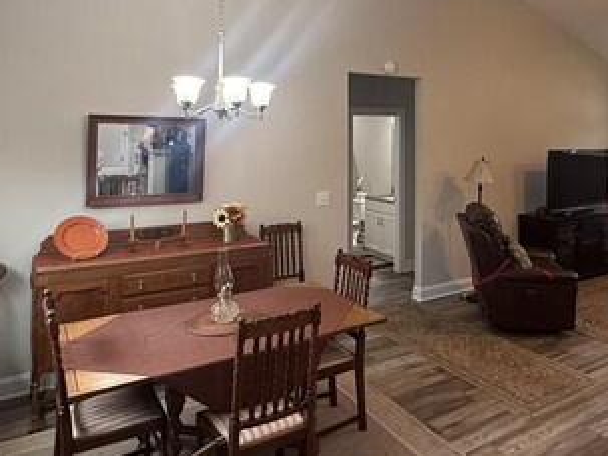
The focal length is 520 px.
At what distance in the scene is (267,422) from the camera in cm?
255

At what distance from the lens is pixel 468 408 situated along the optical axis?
3.40 m

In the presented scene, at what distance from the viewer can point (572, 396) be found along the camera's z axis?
11.2ft

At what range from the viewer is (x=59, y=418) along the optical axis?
8.30ft

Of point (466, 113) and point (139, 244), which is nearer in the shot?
point (139, 244)

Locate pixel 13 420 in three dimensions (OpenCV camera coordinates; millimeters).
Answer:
(-1669, 1072, 3698)

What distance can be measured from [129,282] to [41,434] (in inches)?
35.6

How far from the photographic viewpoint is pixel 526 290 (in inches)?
170

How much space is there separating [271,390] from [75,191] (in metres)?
2.26

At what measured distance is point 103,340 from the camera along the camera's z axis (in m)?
2.80

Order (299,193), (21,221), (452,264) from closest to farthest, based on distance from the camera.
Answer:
1. (21,221)
2. (299,193)
3. (452,264)

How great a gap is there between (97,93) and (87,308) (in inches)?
57.1

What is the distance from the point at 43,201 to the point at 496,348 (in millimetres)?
3498

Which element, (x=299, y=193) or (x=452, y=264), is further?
(x=452, y=264)

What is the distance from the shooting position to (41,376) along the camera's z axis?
3.84m

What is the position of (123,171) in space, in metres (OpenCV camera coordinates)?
(-1.26, -0.45, 4.00)

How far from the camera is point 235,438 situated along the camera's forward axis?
2408 millimetres

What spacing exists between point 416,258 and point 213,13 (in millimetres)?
3183

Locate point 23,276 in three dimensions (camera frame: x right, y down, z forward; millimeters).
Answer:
(-1791, 251, 3885)

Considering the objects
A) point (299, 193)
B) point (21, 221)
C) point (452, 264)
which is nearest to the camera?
point (21, 221)

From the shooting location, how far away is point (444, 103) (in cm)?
519

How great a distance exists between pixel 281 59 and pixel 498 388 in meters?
3.00
